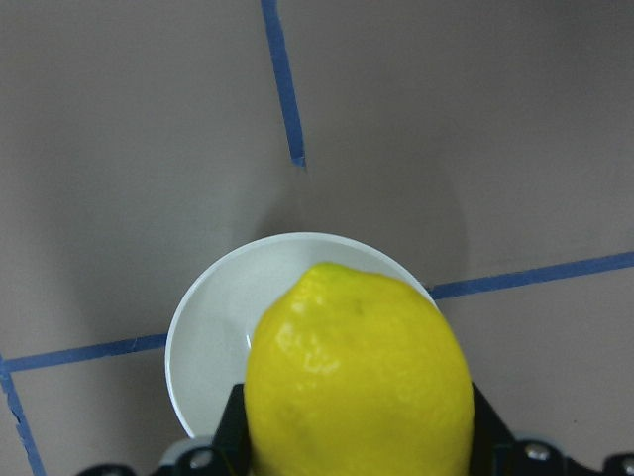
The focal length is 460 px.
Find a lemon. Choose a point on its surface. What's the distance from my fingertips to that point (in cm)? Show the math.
Where the fingertips would meet: pixel (352, 404), depth ~ 16.0 cm
Lemon: pixel (360, 391), depth ~ 10.7 cm
Forward = object depth - fingertip depth = 10.7 - 16.0 = -5.3 cm
Right of the fingertips ~ -0.2 cm
Down from the fingertips ~ -2.2 cm
Total distance = sqrt(forward**2 + right**2 + down**2) = sqrt((-5.3)**2 + (-0.2)**2 + (-2.2)**2) = 5.7 cm
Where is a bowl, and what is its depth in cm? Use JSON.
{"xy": [219, 311], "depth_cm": 28.4}
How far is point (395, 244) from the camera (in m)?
0.299
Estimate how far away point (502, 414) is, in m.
0.321
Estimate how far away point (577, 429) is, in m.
0.321
